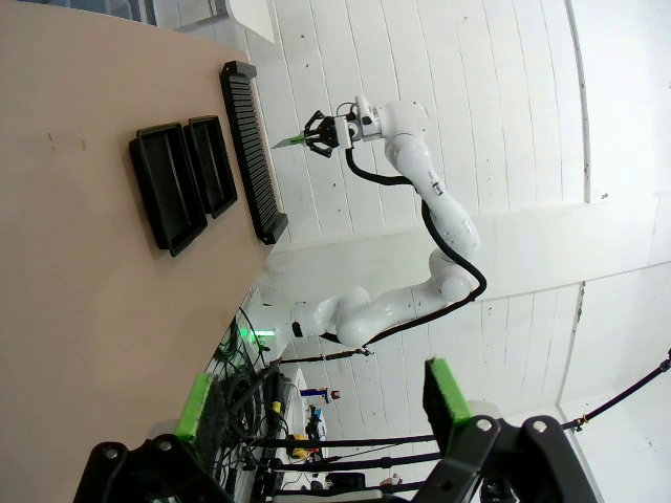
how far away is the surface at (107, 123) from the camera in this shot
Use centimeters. It's about 41.5 centimeters away.
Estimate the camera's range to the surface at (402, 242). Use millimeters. It's 2159 millimeters away.
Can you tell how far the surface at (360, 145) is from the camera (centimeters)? 204.0 centimeters or so.
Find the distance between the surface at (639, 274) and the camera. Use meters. About 2.102 meters from the camera.
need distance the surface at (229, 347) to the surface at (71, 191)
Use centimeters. I'd say 73.5 centimeters.
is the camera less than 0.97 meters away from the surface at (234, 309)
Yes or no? yes
